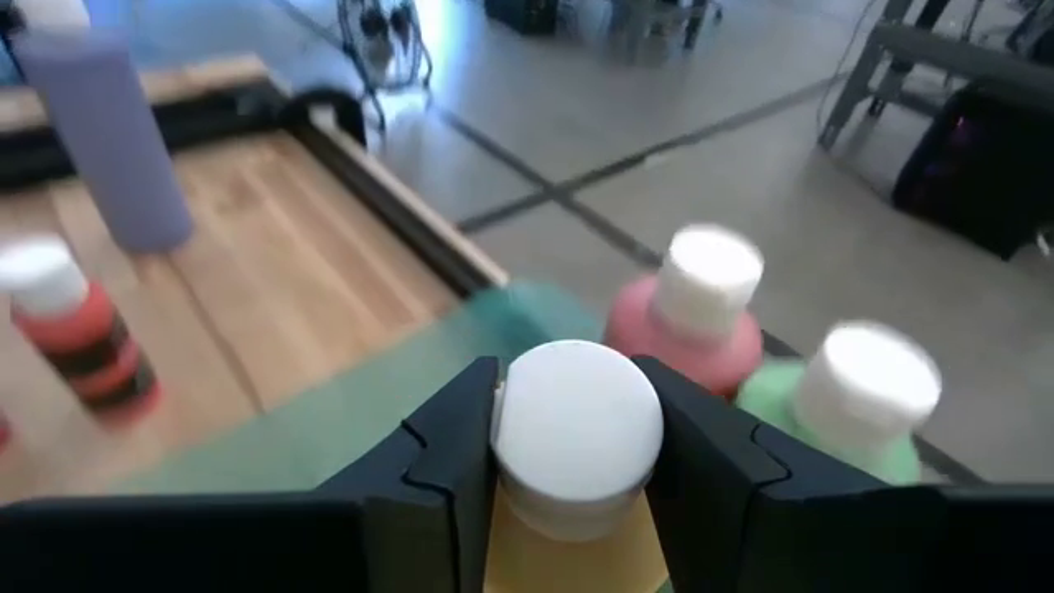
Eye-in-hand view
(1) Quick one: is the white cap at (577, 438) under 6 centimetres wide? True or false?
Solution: True.
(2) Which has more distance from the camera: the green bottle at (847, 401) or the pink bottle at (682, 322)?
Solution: pink bottle
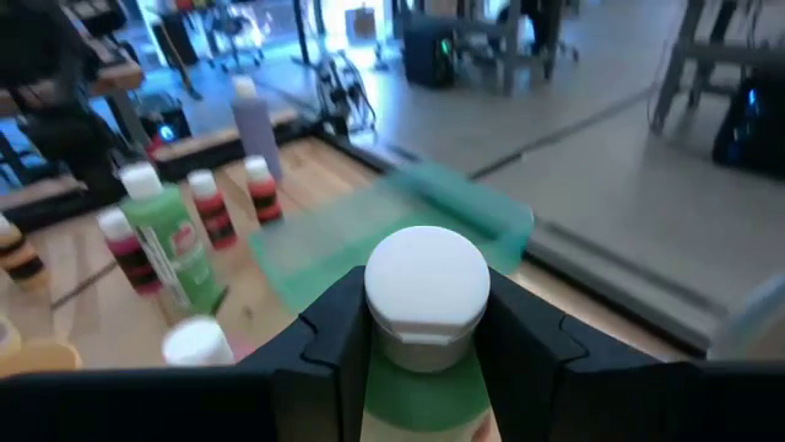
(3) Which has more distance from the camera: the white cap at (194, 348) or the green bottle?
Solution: green bottle
